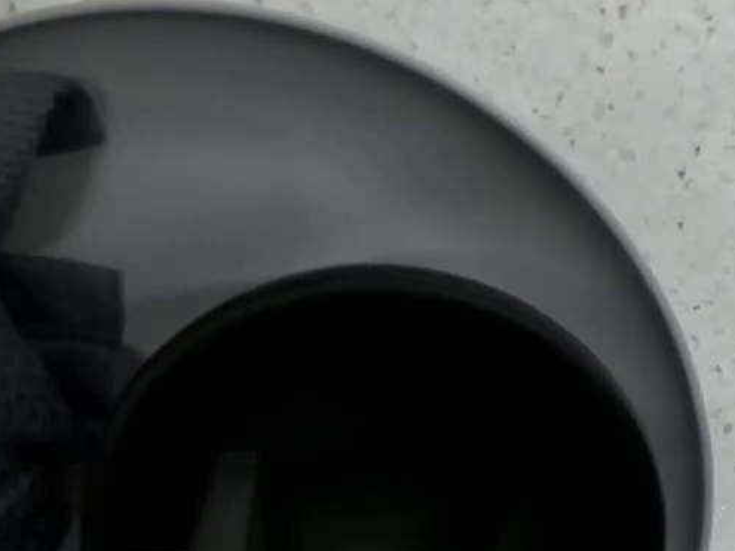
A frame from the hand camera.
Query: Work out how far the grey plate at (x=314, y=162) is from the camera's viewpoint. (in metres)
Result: 0.261 m
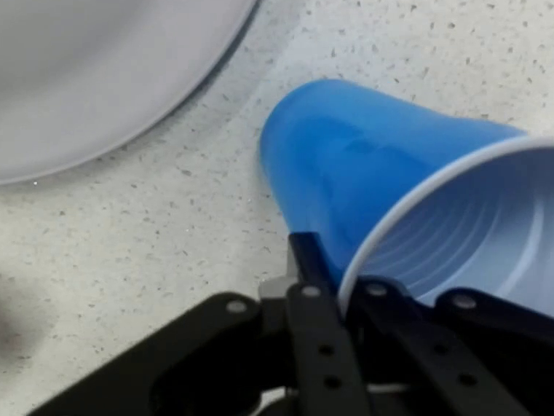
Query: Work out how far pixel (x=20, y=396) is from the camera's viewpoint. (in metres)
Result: 0.301 m
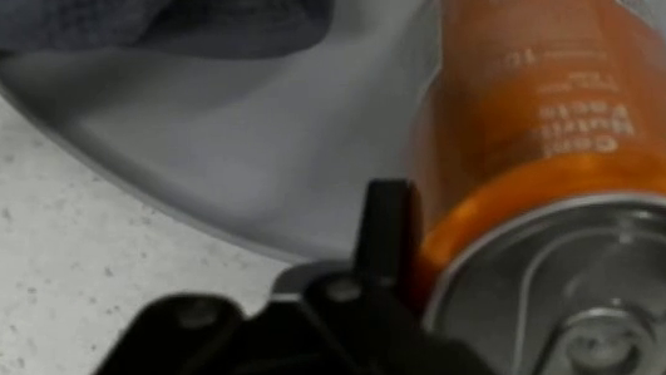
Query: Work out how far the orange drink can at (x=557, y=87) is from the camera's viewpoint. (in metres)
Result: 0.146 m
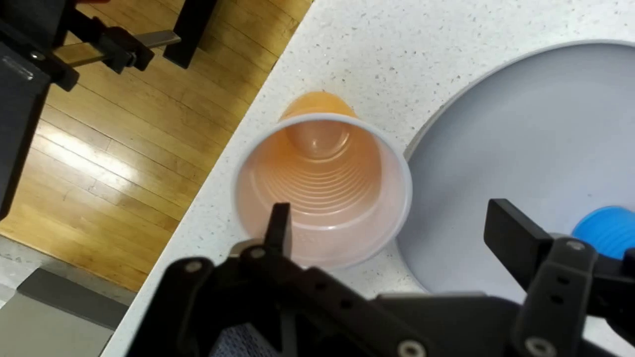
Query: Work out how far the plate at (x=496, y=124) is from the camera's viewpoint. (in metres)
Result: 0.291 m
